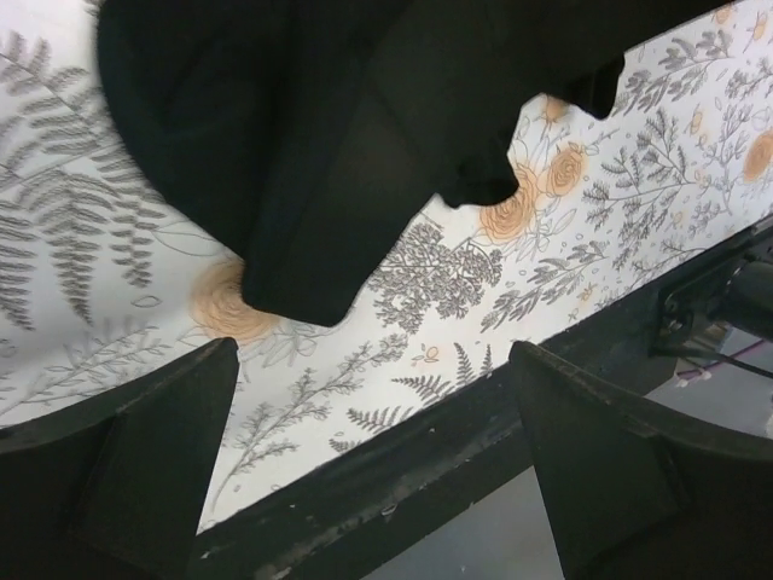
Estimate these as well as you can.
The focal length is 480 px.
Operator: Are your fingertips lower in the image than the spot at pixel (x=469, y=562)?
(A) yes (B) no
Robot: (B)
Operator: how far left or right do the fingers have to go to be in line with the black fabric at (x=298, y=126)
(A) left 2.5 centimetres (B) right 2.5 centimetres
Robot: (A)
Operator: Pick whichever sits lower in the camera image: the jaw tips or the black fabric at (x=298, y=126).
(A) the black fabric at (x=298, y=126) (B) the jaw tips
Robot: (B)
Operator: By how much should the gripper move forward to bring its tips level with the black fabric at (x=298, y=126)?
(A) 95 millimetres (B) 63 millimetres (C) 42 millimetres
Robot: (B)
